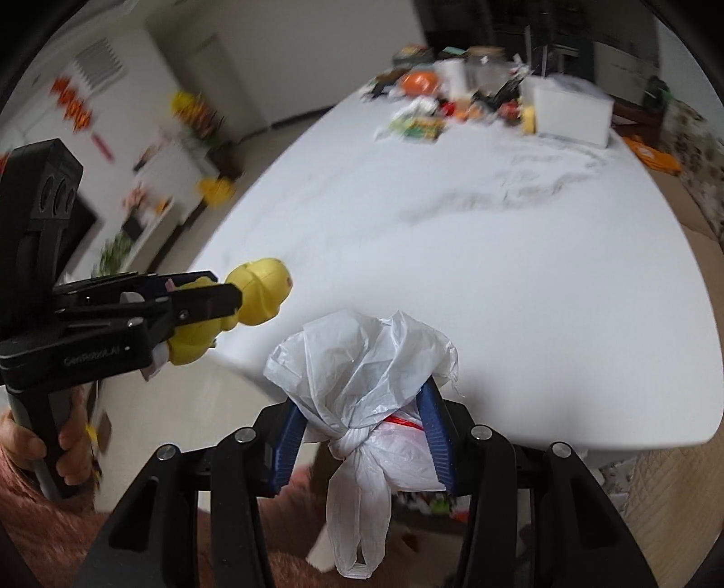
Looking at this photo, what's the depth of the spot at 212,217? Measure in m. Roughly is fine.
2.2

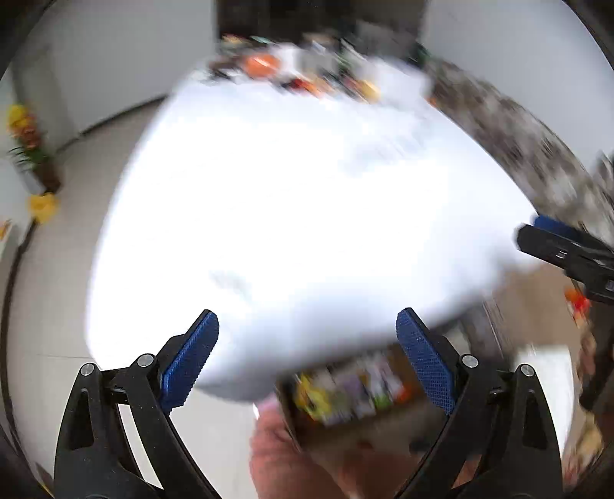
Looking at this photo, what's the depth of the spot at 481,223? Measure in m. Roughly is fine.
0.3

